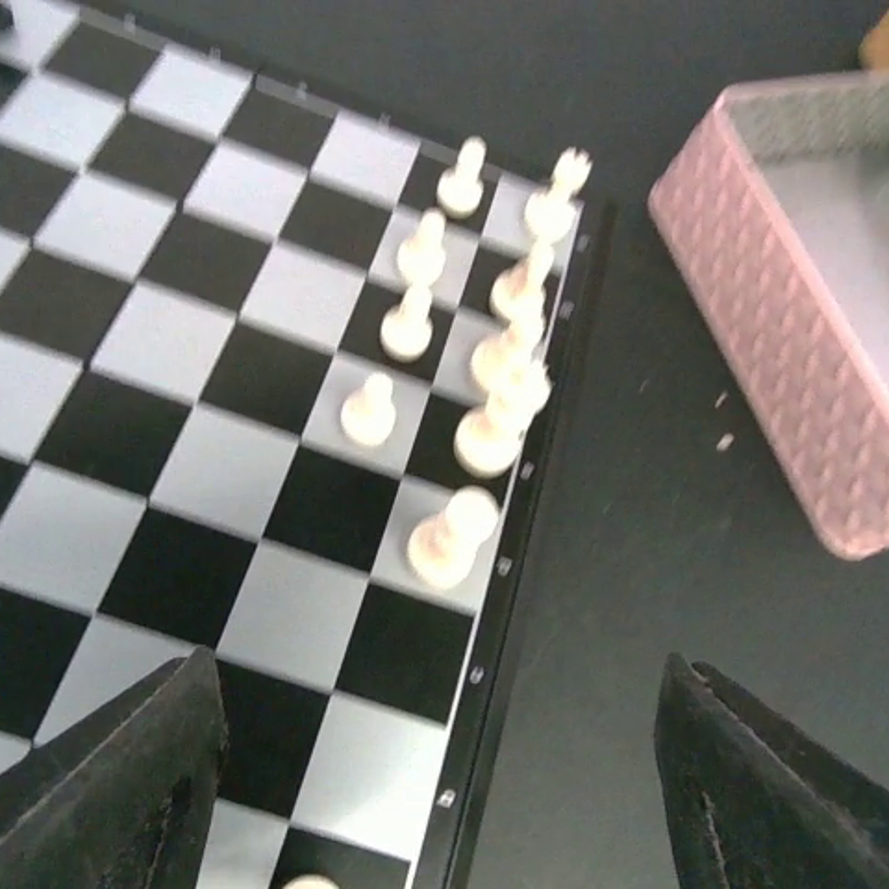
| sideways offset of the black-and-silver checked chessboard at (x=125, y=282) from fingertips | 0.097 metres to the left |
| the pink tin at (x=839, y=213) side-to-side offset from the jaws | 0.177 metres to the right |
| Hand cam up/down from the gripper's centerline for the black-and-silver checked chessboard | up |
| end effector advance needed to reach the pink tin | 0.269 metres |
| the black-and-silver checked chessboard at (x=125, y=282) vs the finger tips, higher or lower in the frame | higher |
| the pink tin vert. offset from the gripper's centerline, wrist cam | 0.027 metres up |
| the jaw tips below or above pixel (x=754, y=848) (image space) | above |
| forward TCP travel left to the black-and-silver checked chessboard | 0.145 metres |
